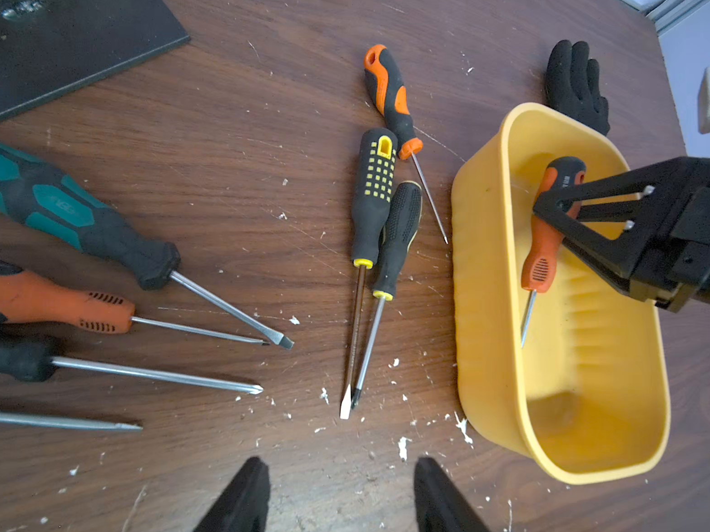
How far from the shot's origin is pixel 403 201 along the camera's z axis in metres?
0.226

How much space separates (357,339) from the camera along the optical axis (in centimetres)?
21.0

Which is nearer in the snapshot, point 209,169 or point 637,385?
point 209,169

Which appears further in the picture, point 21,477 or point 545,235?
point 545,235

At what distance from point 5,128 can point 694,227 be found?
1.198ft

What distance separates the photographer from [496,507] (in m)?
0.234

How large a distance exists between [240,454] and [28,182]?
16.2 centimetres

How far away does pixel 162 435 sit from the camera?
0.502 ft

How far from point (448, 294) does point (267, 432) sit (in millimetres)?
169

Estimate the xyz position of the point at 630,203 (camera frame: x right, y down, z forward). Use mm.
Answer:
(193, -41, 230)

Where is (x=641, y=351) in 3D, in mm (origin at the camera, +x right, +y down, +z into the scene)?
(235, 66, 261)

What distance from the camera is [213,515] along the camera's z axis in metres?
0.064

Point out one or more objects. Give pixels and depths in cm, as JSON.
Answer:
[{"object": "orange screwdriver", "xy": [538, 268], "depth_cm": 25.2}]

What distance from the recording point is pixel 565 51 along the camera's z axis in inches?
14.95

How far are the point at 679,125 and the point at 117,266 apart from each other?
0.792 m

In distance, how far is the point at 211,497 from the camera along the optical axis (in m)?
0.156

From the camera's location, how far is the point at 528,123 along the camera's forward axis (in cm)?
25.2

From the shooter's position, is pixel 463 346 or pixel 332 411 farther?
pixel 463 346
